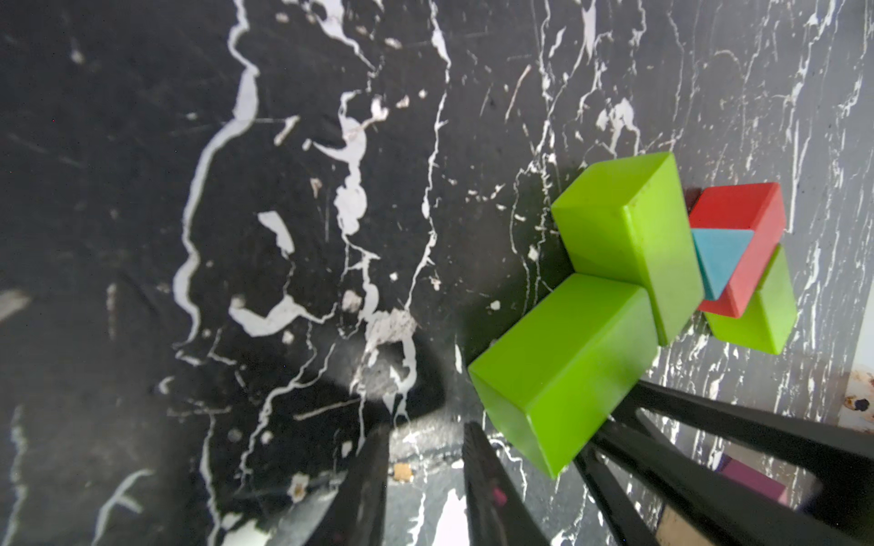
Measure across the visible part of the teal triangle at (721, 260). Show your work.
True span ≈ 2.5 cm
Opposite edges: (721, 294), (722, 229)
Span in the image = √((722 - 721)² + (294 - 229)²) = 65 px
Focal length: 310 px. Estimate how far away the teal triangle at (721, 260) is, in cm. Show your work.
Depth = focal length · true span / span in the image = 310 · 2.5 / 65 = 11.9 cm
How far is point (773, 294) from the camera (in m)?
0.151
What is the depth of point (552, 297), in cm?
11.4
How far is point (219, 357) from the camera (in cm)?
7.4
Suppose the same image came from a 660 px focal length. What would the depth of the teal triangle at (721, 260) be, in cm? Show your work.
Depth = focal length · true span / span in the image = 660 · 2.5 / 65 = 25.4 cm
